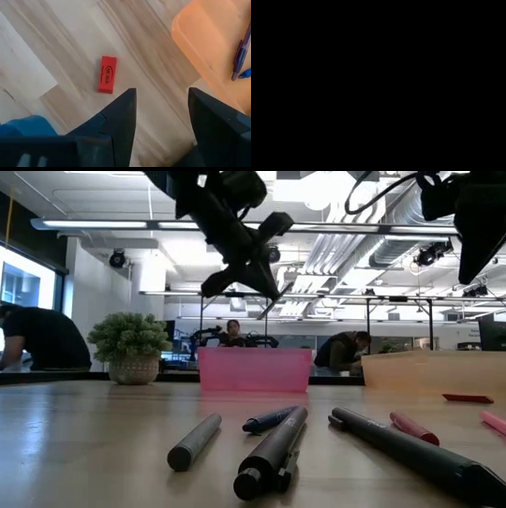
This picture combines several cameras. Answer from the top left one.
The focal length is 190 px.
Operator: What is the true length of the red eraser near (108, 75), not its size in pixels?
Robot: roughly 5.0 cm
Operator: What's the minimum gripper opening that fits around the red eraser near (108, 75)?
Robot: roughly 2.1 cm
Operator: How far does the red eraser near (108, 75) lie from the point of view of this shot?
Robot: roughly 25.4 cm
